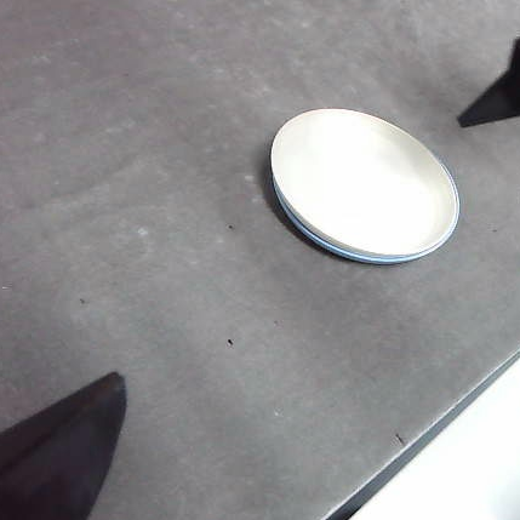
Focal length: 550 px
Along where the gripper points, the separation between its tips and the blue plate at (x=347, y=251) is 389 millimetres.
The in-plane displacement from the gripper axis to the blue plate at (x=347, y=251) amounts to 14 millimetres right and 112 millimetres down.
